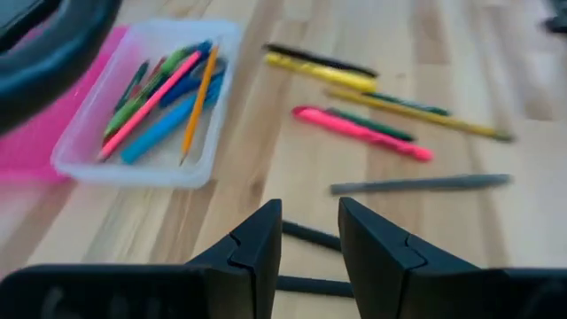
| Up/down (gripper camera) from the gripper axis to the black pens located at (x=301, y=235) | Down |
